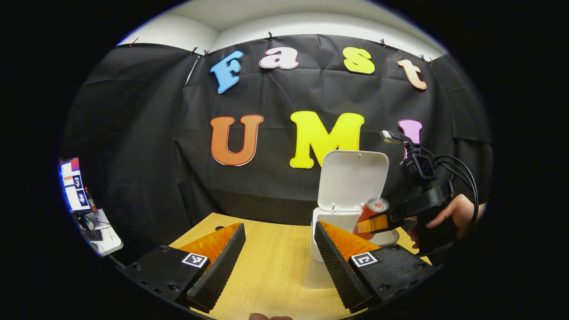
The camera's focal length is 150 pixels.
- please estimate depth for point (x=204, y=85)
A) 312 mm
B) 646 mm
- B
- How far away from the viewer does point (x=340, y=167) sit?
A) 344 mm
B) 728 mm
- A
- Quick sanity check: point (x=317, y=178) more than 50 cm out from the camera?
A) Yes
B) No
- A
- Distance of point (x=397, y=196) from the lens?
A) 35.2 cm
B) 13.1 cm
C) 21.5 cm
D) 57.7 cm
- D
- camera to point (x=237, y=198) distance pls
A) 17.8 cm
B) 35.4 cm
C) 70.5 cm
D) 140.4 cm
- C
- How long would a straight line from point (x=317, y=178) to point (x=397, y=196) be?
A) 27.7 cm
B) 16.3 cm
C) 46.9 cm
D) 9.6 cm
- C
